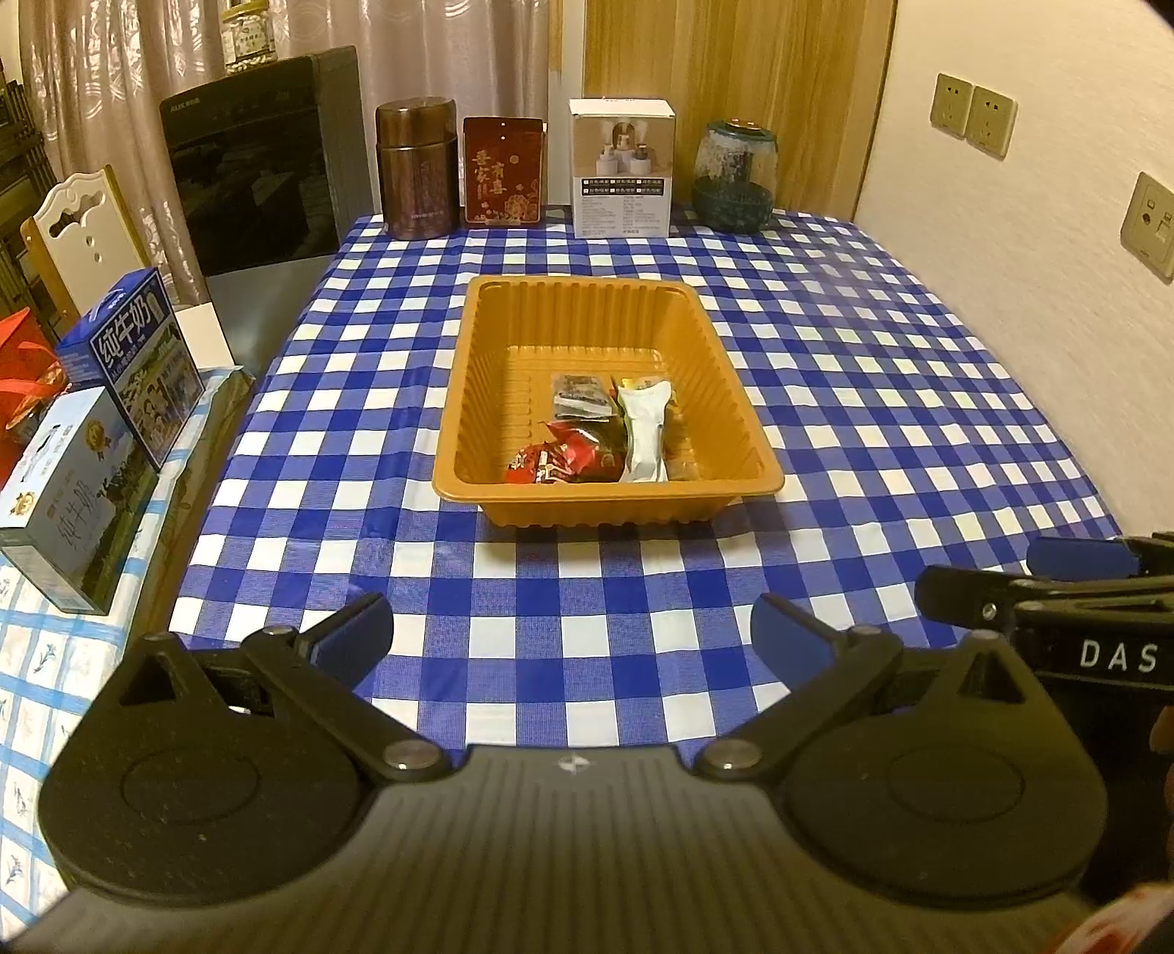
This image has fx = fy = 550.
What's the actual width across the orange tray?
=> My estimate is 21.5 cm.
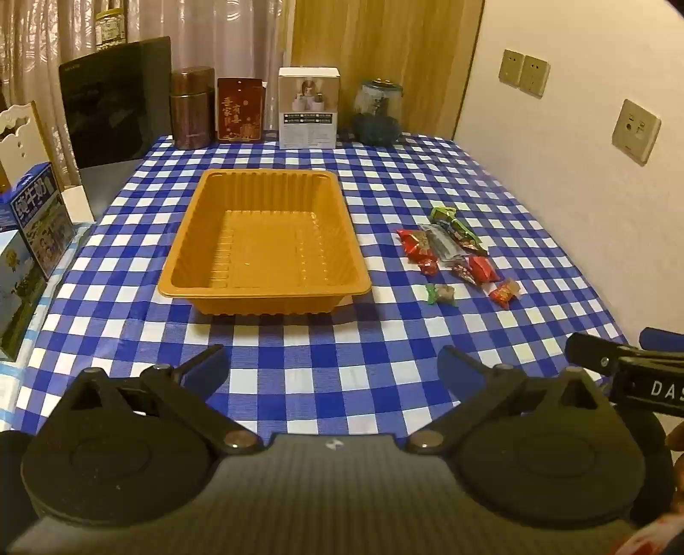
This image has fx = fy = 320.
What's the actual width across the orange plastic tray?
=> My estimate is 21.7 cm.
